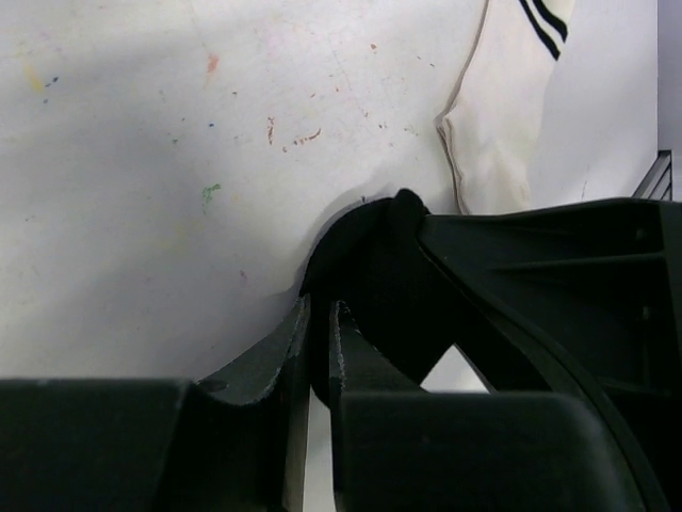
Prompt: point <96, 329> further than 70 mm from cam
Response: Yes

Prompt: does point <61, 363> sit closer to the lens than point <325, 19> does
Response: Yes

Prompt: Tell me the distance from the viewpoint to point <36, 188>. Reply in plain English.
Response: Point <36, 188> sits about 102 mm away.

Prompt: What depth does the camera see point <569, 266> at? Reply in plain English.
Response: About 125 mm from the camera.

Prompt: What's the distance to point <310, 84> from the camera position? Reply in plain English.
Response: The camera is 151 mm from point <310, 84>.

Prompt: Depth reading at point <482, 155>? Reply in plain English.
Response: Estimated at 219 mm.

Prompt: How far off is point <96, 329> from point <325, 19>? Reply in plain English.
Response: Just about 129 mm.

